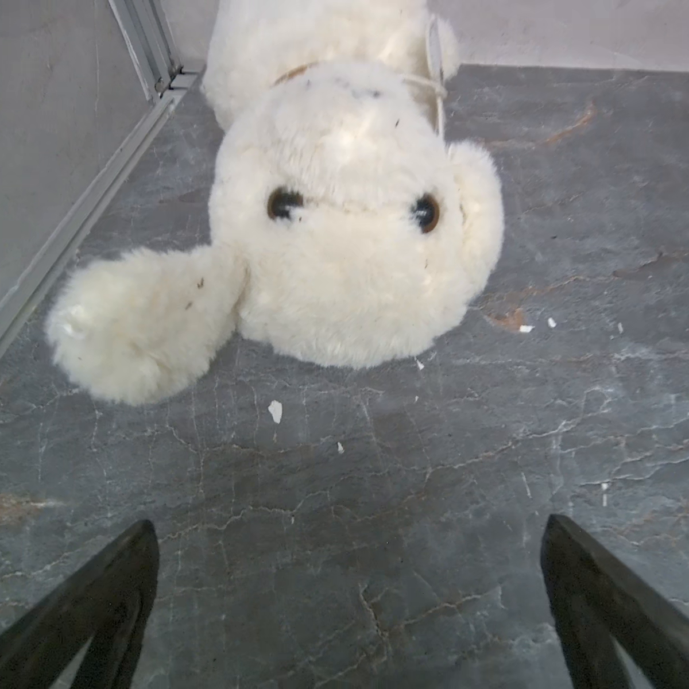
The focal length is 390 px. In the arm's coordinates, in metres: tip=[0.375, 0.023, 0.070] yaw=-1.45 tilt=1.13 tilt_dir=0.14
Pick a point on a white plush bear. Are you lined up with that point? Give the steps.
White plush bear: pixel (337, 238)
Spot straight below the gripper: (355, 585)
Error right in the picture ~ -0.004 m
Error up in the picture ~ 0.092 m
Picture right, in the arm's axes = (cos(yaw), sin(yaw)) = (cos(-1.45), sin(-1.45)) = (0.121, -0.993)
Picture up, in the arm's axes = (-sin(yaw), cos(yaw)) = (0.993, 0.121)
Move = error right * picture right + error up * picture up = -0.004 * (0.121, -0.993) + 0.092 * (0.993, 0.121) = (0.091, 0.015) m
Goal = tip + move = (0.375, 0.023) + (0.091, 0.015) = (0.466, 0.038) m
Distance to move = sqrt(0.091**2 + 0.015**2) = 0.092 m
Lined up (within 0.02 m)? 0.092 >= 0.02, so no
